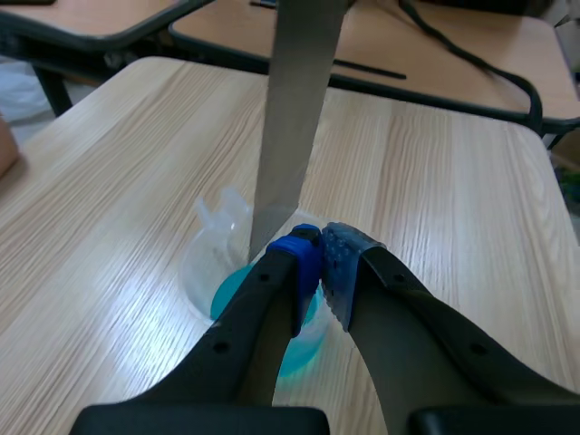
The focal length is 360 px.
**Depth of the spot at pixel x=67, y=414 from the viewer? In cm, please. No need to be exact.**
approx. 23 cm

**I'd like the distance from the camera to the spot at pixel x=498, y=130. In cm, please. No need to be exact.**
approx. 47 cm

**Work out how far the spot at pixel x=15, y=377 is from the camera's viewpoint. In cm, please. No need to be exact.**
approx. 24 cm

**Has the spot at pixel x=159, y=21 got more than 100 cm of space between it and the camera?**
no

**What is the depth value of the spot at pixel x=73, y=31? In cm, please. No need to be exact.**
approx. 68 cm

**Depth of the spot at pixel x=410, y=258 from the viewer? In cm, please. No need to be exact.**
approx. 32 cm

